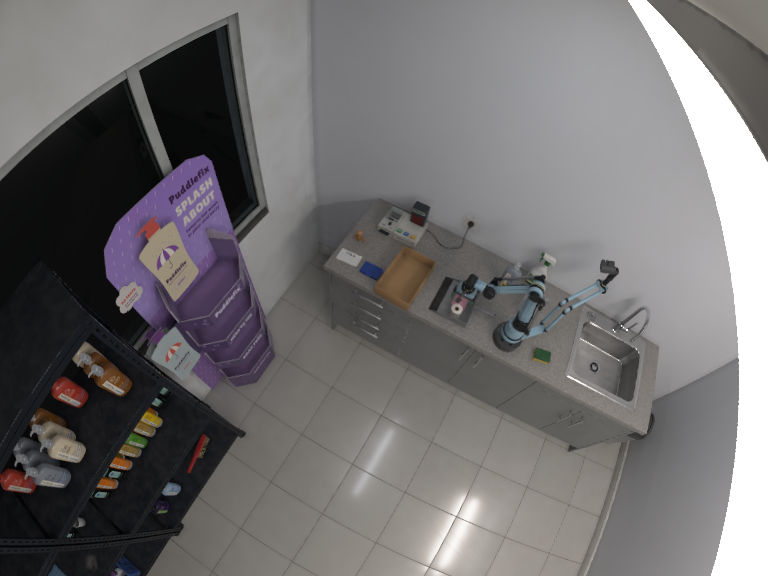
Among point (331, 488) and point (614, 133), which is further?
point (331, 488)

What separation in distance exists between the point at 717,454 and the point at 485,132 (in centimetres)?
226.5

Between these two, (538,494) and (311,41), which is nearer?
(311,41)

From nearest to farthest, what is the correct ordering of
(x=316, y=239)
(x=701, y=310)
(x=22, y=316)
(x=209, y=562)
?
(x=22, y=316) < (x=701, y=310) < (x=209, y=562) < (x=316, y=239)

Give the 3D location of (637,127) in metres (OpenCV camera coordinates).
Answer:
(1.030, -0.652, 1.171)

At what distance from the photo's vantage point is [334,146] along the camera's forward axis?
215.1 cm

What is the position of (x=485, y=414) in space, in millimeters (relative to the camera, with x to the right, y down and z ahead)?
(748, 932, 2569)

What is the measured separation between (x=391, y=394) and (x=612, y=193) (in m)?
1.93

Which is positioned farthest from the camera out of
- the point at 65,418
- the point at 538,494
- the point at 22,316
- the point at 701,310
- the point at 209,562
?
the point at 538,494

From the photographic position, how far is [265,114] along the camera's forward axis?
164.7 centimetres

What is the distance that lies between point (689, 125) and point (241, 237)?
228.3 centimetres

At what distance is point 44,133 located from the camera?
0.71m

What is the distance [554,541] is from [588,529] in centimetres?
31.7

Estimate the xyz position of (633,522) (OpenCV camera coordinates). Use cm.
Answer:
(170.4, 160.1, 178.3)

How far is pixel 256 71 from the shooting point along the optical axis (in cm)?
141.4

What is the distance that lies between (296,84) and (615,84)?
4.999 ft

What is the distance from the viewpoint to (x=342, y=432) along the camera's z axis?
2.42 m

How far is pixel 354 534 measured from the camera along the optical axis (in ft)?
6.75

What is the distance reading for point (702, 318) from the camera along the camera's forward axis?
5.260ft

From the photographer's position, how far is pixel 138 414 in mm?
1128

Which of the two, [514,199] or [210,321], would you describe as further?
[514,199]

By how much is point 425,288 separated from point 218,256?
112.3 cm

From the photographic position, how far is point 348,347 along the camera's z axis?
2.75 m
